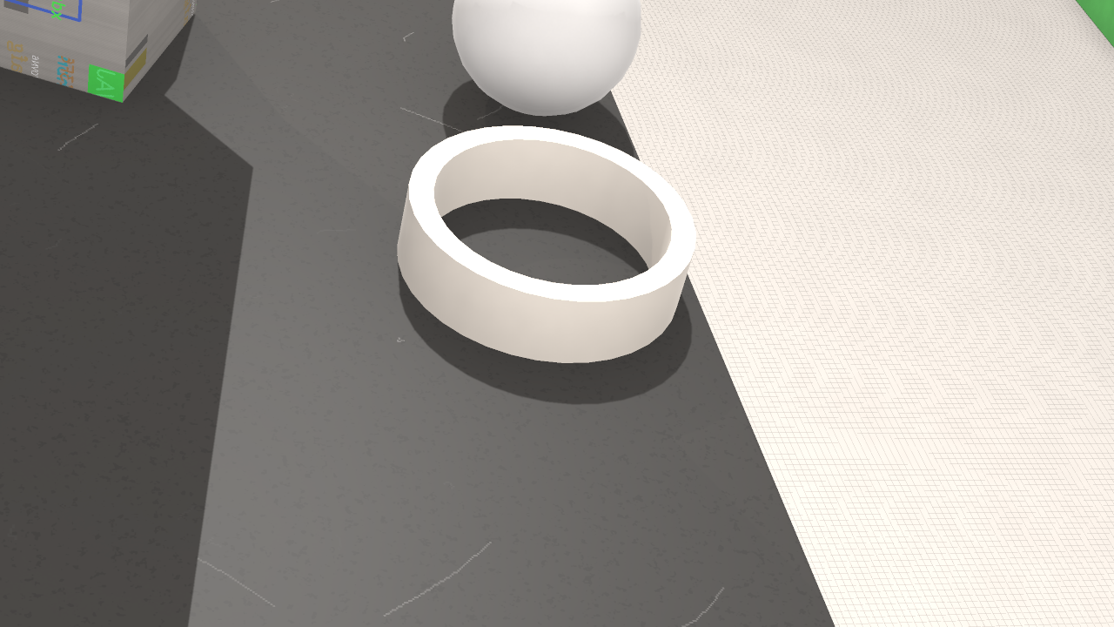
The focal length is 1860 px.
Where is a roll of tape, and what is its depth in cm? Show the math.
Pixel: (534, 304)
Edges: (405, 201), (682, 287)
Apparent size = sqrt((682 - 405)^2 + (287 - 201)^2) = 290 px
Real size: about 8.9 cm
Depth = focal length * real size / apparent size = 1860 * 8.9 / 290 = 57.1 cm
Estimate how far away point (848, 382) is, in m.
2.08
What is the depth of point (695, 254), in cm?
221.8
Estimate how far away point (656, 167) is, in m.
2.35
